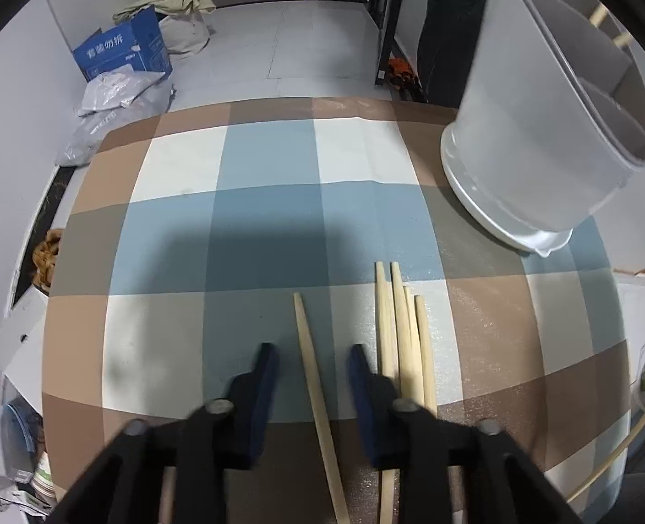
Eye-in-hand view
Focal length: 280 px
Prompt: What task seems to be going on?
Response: Picking up chopsticks

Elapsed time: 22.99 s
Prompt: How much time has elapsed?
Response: 22.99 s have elapsed.

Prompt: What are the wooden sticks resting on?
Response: The wooden sticks are on the checked tablecloth.

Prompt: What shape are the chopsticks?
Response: They are long, thin and straight.

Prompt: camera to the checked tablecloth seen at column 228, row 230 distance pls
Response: 5.7 inches or so.

